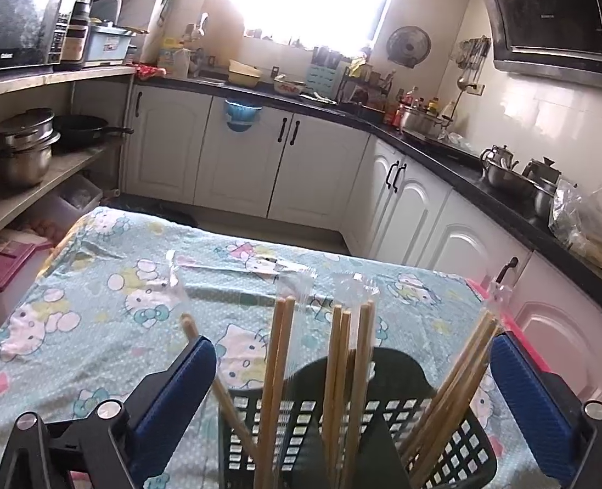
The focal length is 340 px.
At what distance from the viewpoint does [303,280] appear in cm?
52.4

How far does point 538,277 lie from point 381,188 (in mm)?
954

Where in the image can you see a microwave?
(14, 26)

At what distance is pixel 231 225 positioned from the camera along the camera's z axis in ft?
5.962

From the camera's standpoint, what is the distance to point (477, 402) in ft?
1.168

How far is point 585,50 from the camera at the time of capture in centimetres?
78.0

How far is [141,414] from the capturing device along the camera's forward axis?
7.0 centimetres

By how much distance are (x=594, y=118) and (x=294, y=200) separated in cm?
150.7

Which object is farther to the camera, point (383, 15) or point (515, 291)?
point (383, 15)

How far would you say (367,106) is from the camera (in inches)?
77.82

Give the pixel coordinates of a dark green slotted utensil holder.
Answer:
(387, 471)

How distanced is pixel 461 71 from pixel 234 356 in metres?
2.193

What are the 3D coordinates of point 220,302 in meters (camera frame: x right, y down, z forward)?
(-0.107, 0.075, 0.435)

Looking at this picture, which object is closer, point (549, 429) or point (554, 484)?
point (549, 429)

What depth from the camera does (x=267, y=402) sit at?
0.606ft

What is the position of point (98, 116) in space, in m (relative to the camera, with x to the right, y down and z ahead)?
(-1.063, -0.645, 1.427)

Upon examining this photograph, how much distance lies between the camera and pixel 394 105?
2.023 m

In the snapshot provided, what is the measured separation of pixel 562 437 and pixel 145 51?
217.2cm

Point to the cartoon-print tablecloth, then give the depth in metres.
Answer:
[91,294], 0.371 metres
